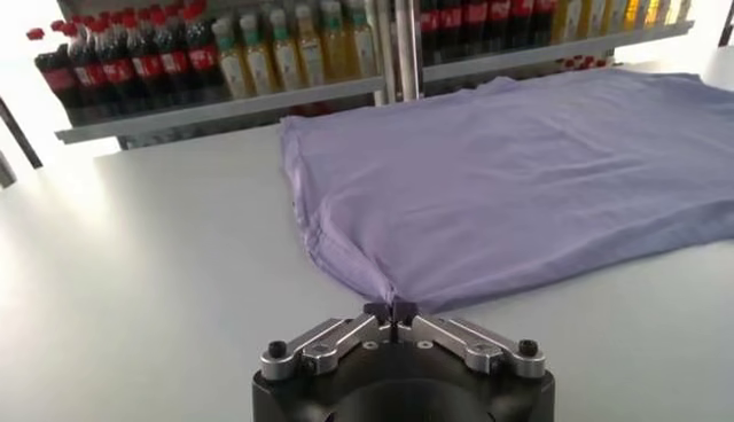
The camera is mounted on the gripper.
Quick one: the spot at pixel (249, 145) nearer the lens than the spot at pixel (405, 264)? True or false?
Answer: False.
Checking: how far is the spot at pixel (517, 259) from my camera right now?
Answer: About 26.2 cm.
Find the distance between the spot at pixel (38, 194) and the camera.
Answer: About 45.9 cm.
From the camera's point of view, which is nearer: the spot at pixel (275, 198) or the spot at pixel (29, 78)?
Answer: The spot at pixel (275, 198).
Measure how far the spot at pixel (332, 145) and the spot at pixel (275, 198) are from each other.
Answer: About 12.9 cm.
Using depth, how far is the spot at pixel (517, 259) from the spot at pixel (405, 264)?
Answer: About 7.8 cm.
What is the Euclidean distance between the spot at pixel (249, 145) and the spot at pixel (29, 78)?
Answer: About 156.8 cm.
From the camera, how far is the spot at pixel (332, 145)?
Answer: About 47.5 cm.
